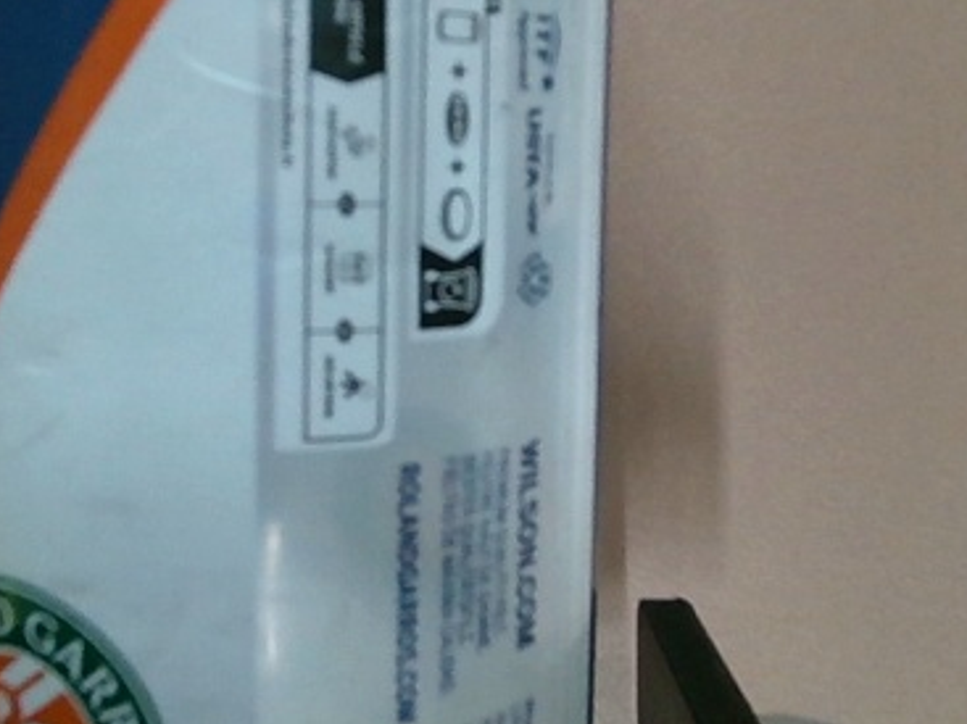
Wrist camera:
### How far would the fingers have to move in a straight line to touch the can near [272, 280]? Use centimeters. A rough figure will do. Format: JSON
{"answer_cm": 10}

